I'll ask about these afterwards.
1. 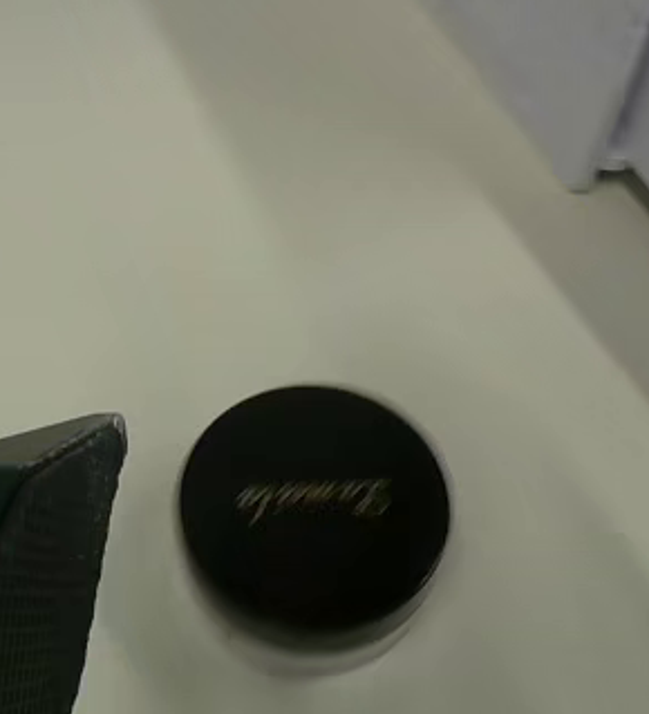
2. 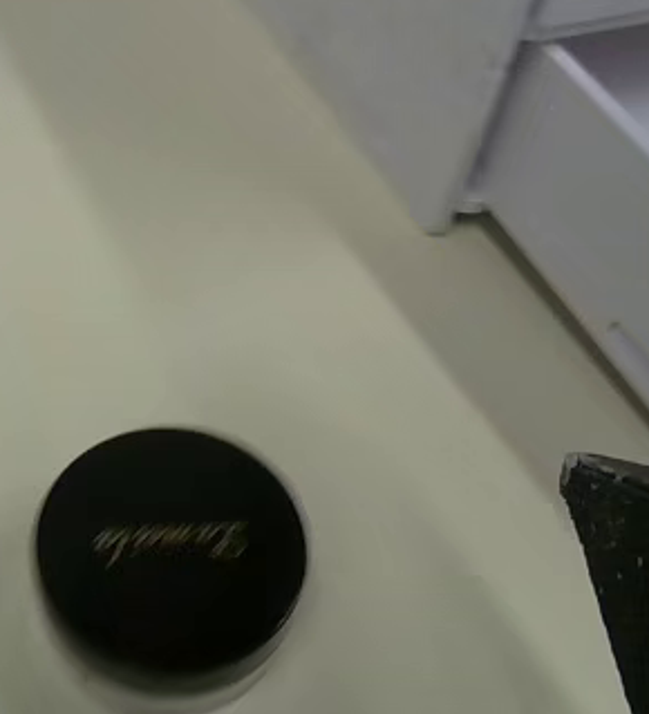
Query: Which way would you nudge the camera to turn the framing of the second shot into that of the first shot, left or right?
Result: left
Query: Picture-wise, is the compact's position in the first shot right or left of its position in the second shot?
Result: right
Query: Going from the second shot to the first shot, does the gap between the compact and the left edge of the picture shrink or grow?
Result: grow
